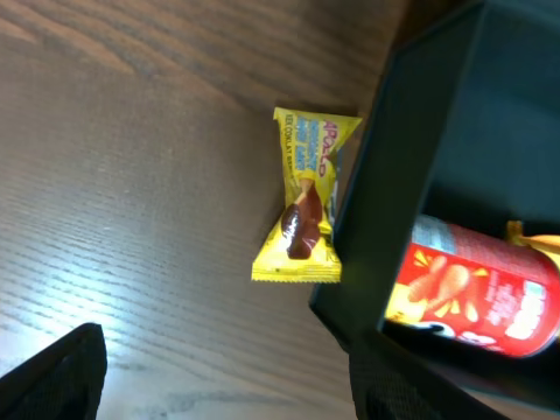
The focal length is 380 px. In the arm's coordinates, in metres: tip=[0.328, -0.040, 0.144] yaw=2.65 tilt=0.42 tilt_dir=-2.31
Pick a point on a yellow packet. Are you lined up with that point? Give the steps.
Yellow packet: at (296, 258)
Spot straight below the gripper: (197, 250)
Error right in the image ≈ 0.059 m
Error up in the image ≈ 0.000 m
Image right, in the arm's axes = (cos(yaw), sin(yaw)) = (cos(2.65), sin(2.65)) = (-0.882, 0.472)
Image up, in the arm's axes = (-sin(yaw), cos(yaw)) = (-0.472, -0.882)
Move = error right × image right + error up × image up = 0.059 × (-0.882, 0.472) + 0.000 × (-0.472, -0.882) = (-0.052, 0.028) m
Target = tip + move = (0.328, -0.040) + (-0.052, 0.028) = (0.276, -0.012) m
Length of the move = √((-0.052)² + 0.028²) = 0.059 m
Lined up (within 0.02 m)? 0.059 ≥ 0.02, so no
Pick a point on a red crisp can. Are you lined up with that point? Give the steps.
Red crisp can: at (477, 287)
Spot straight below the gripper: (197, 250)
Error right in the image ≈ 0.143 m
Error up in the image ≈ -0.009 m
Image right, in the arm's axes = (cos(yaw), sin(yaw)) = (cos(2.65), sin(2.65)) = (-0.882, 0.472)
Image up, in the arm's axes = (-sin(yaw), cos(yaw)) = (-0.472, -0.882)
Move = error right × image right + error up × image up = 0.143 × (-0.882, 0.472) + (-0.009) × (-0.472, -0.882) = (-0.122, 0.075) m
Target = tip + move = (0.328, -0.040) + (-0.122, 0.075) = (0.206, 0.035) m
Length of the move = √((-0.122)² + 0.075²) = 0.143 m
Lined up (within 0.02 m)? 0.143 ≥ 0.02, so no
